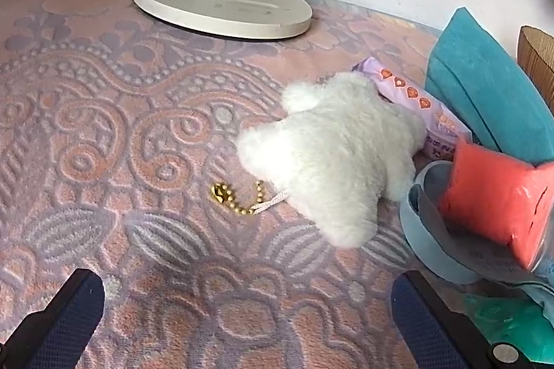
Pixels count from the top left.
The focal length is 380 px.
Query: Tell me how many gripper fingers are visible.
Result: There are two gripper fingers visible.
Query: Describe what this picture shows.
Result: A fluffy white plush with a gold bead chain lies on a patterned pink and grey cloth, with colorful items piled to its right and two dark gripper fingers at the bottom.
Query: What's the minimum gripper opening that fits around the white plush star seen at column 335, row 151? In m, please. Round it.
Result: 0.08
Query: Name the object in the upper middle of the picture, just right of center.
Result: A fluffy white plush toy
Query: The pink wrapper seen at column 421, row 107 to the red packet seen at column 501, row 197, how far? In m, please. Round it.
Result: 0.07
